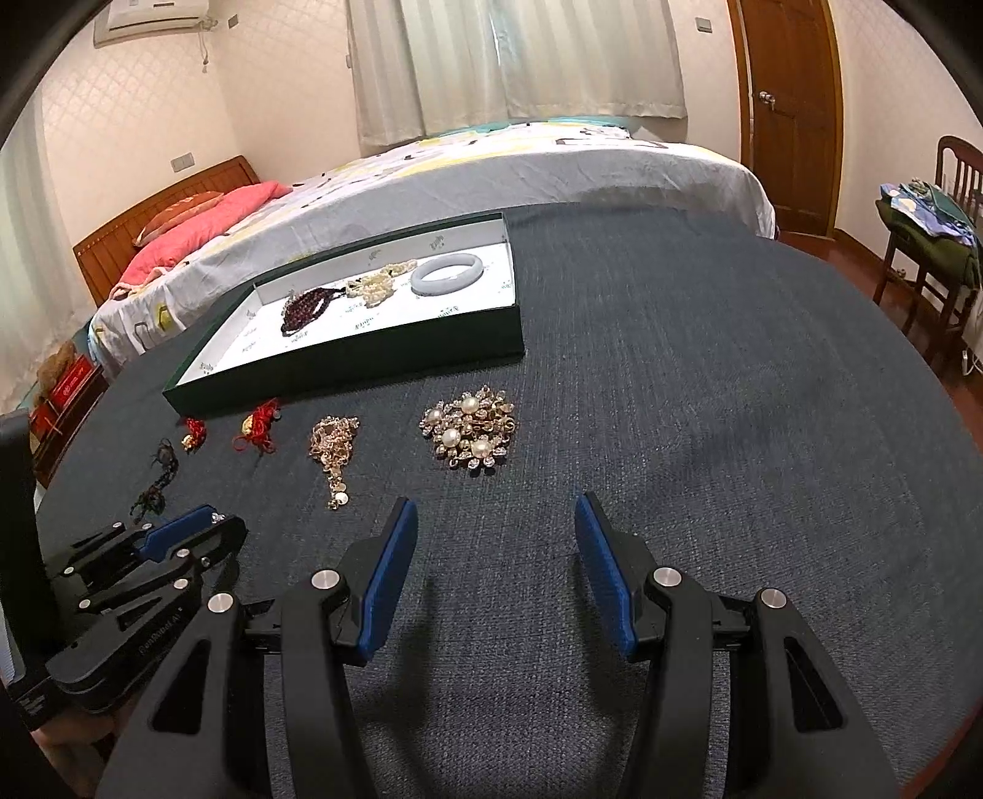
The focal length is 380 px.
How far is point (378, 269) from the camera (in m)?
0.39
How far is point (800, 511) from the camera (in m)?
0.12
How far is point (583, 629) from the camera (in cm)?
11.6
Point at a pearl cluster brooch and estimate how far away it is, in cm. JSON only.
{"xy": [472, 428], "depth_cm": 18.5}
